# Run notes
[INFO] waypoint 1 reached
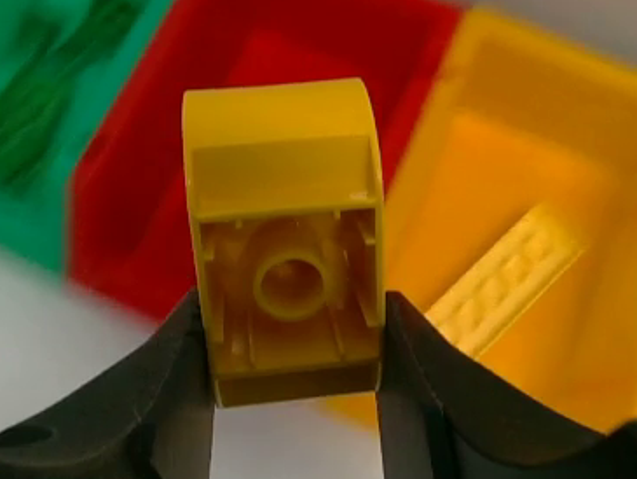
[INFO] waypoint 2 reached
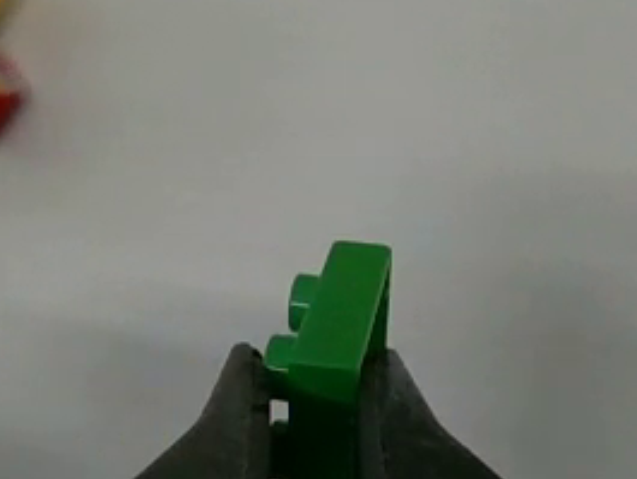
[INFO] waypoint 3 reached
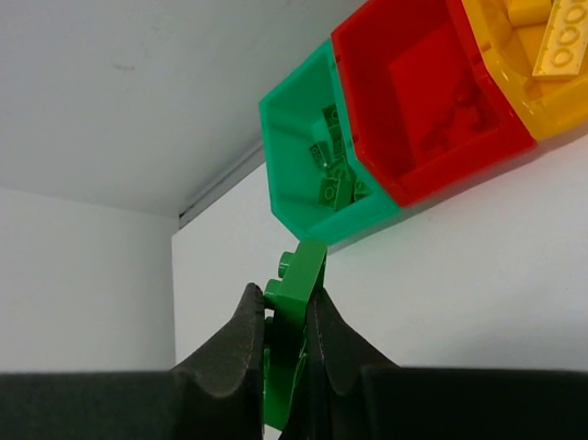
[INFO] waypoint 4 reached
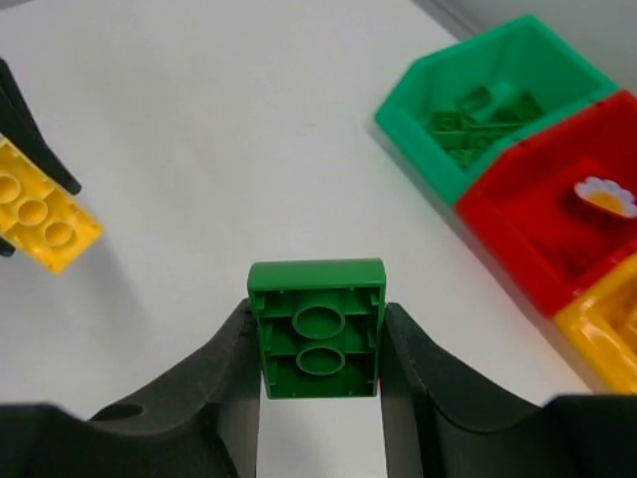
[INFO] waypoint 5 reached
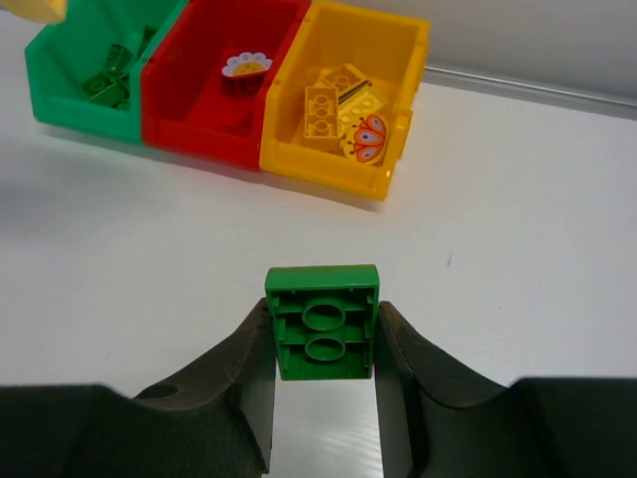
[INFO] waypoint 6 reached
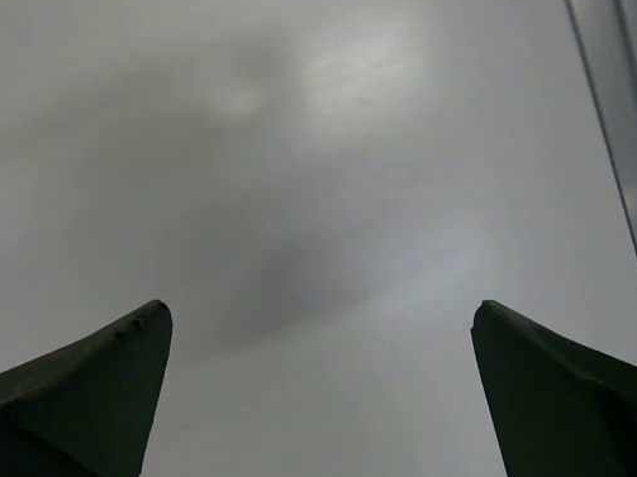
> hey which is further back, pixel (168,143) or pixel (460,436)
pixel (460,436)
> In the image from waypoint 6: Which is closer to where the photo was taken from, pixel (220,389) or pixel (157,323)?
pixel (157,323)
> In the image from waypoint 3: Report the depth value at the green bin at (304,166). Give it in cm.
49.8 centimeters
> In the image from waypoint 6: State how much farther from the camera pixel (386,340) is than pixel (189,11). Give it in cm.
6.3 centimeters
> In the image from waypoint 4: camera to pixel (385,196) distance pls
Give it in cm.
48.3 centimeters
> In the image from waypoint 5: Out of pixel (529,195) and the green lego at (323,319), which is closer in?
the green lego at (323,319)
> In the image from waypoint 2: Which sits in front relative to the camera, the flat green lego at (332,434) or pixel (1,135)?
the flat green lego at (332,434)
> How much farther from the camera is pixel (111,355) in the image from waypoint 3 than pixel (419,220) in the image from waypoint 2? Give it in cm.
44.6 centimeters
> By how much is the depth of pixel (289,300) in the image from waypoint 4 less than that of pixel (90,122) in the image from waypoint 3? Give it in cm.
49.0 centimeters
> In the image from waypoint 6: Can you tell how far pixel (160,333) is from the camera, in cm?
13.8 centimeters
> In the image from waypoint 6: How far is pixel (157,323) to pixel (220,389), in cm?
19.6 centimeters
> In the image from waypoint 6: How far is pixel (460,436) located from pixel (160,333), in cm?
27.6 centimeters
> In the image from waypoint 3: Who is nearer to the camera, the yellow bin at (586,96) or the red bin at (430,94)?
the yellow bin
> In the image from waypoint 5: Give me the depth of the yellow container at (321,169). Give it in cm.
38.5 centimeters
